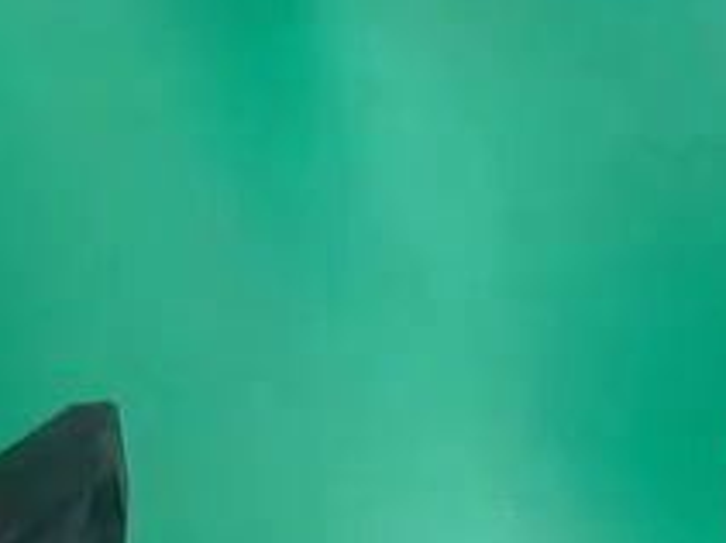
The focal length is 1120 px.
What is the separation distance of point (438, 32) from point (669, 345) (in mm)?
108

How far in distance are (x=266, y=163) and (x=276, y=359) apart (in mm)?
55

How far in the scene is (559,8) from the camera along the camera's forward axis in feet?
1.011

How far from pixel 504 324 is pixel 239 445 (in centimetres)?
6.4

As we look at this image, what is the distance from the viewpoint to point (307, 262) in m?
0.253

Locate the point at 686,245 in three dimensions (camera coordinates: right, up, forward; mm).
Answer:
(76, 6, 262)

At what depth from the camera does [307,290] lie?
0.815 feet

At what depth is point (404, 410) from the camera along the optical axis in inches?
9.13

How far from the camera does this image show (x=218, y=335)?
0.789 feet

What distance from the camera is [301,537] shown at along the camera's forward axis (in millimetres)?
215

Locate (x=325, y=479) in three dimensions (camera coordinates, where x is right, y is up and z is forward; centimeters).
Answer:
(-0.8, -4.1, 22.2)

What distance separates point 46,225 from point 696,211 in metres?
0.153

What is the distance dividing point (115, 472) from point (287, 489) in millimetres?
124

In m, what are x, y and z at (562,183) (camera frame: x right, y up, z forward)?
(0.048, 0.021, 0.270)

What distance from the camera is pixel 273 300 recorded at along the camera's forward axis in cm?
24.7

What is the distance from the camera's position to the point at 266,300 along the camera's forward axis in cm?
24.7

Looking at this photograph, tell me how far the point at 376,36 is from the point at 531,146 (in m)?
0.054

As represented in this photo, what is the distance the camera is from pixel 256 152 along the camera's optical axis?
271 mm
